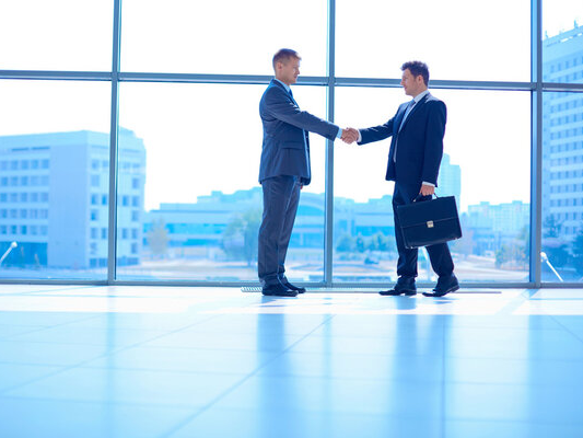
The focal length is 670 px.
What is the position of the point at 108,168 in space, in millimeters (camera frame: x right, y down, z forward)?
(-1214, -338, 4421)

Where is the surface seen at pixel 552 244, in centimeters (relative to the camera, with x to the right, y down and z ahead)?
(179, 18, 462)

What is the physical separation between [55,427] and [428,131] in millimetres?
3025

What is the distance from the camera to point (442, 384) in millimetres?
1482

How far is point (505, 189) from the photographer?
4671mm

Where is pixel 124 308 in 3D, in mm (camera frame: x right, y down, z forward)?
(-766, 408, 3048)

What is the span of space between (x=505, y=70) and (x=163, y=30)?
2356 millimetres

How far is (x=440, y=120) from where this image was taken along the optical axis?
149 inches

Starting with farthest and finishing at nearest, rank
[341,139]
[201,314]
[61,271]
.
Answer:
[61,271], [341,139], [201,314]

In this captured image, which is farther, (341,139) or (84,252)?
(84,252)

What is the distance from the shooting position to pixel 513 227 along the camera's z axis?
4.65m

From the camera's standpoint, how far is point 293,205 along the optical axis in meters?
3.96

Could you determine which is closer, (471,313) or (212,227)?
(471,313)

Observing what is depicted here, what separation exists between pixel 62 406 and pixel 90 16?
12.9ft

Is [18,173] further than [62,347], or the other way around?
[18,173]

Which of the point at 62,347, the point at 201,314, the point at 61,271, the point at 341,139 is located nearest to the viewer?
the point at 62,347

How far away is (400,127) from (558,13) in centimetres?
159

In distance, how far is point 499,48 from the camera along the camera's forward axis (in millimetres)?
4615

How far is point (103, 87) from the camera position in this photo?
14.6 ft

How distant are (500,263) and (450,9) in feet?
5.95

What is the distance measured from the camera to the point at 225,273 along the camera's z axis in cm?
471

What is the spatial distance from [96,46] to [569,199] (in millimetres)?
3442

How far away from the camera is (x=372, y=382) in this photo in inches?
59.0
